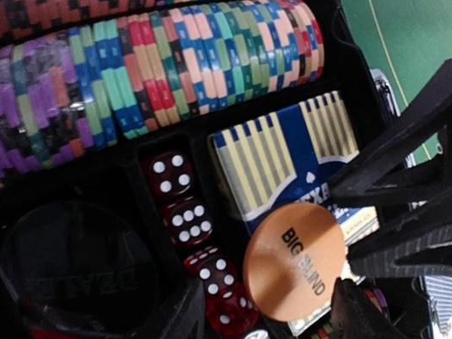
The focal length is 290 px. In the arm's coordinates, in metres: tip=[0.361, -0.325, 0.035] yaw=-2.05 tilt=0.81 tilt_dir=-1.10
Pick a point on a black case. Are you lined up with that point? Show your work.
Black case: at (106, 178)
Spot straight below the gripper: (264, 290)
Gap right in the picture ≈ -0.053 m
Gap up in the picture ≈ 0.039 m
Picture right, in the arm's axes = (cos(yaw), sin(yaw)) = (cos(-2.05), sin(-2.05)) = (-0.461, -0.887)
Picture up, in the arm's axes = (-sin(yaw), cos(yaw)) = (0.887, -0.461)
Move = gap right × picture right + gap up × picture up = -0.053 × (-0.461, -0.887) + 0.039 × (0.887, -0.461) = (0.059, 0.029) m
Goal = tip + move = (0.361, -0.325) + (0.059, 0.029) = (0.420, -0.296) m
Length of the move = √(0.059² + 0.029²) = 0.066 m
Lined up (within 0.02 m)? 0.066 ≥ 0.02, so no
